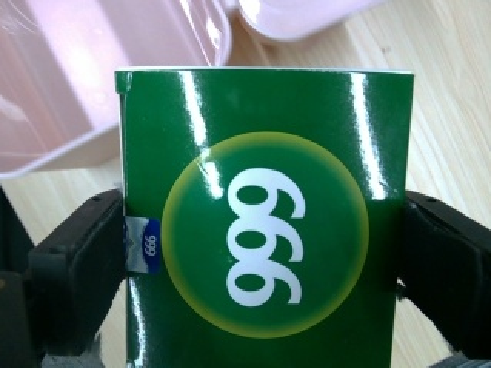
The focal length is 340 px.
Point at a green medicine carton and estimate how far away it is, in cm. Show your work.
Pixel: (265, 148)
Endpoints: (142, 217), (400, 217)
Size in the image = 400 - 142 = 258 px
True size ≈ 6.7 cm
Depth = focal length · true size / size in the image = 340 · 6.7 / 258 = 8.8 cm
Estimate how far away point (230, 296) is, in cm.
8.8
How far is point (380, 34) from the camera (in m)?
0.305
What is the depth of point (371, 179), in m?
0.084
